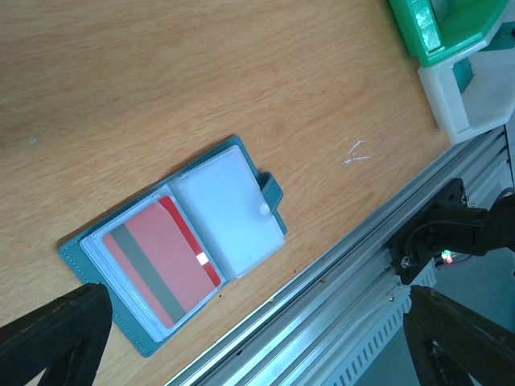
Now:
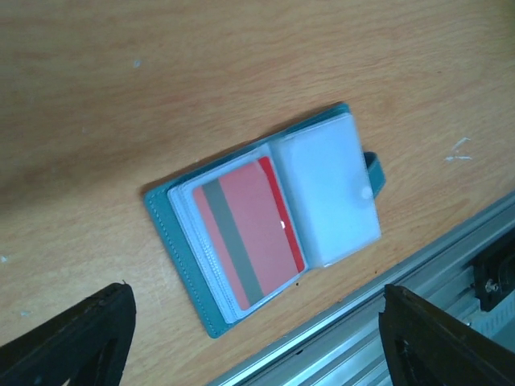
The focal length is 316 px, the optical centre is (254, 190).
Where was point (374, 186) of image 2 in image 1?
[271, 203]
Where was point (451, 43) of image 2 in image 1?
[330, 65]
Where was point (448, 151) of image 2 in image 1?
[345, 155]
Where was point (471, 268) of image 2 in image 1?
[387, 250]
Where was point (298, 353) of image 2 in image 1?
[238, 354]
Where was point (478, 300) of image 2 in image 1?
[398, 276]
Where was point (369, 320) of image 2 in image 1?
[298, 313]
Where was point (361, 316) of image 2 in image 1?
[292, 311]
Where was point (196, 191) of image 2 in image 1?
[105, 237]
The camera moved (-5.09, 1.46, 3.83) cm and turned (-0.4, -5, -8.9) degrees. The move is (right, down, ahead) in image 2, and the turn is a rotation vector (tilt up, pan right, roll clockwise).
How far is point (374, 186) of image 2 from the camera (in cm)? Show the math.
In image 1: (271, 203)
Lens distortion: small
Without the rotation = (271, 203) rotated by (0.4, 5, 8.9) degrees = (297, 206)
Disparity in x = 297 - 374 = -77 px
Pixels from centre = 297 - 254 = 43 px
Depth = (focal length · move right - pixels from centre · move ahead) / disparity = (316 · (-5.09) - 43 · 3.83) / (-77) = (-1608.44 - 164.69) / (-77) = -1773.13 / (-77) = 23.0 cm
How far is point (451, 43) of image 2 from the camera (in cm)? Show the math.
In image 1: (330, 65)
Lens distortion: small
Without the rotation = (330, 65) rotated by (0.4, 5, 8.9) degrees = (379, 75)
Disparity in x = 379 - 451 = -72 px
Pixels from centre = 379 - 254 = 125 px
Depth = (focal length · move right - pixels from centre · move ahead) / disparity = (316 · (-5.09) - 125 · 3.83) / (-72) = (-1608.44 - 478.75) / (-72) = -2087.19 / (-72) = 29.0 cm
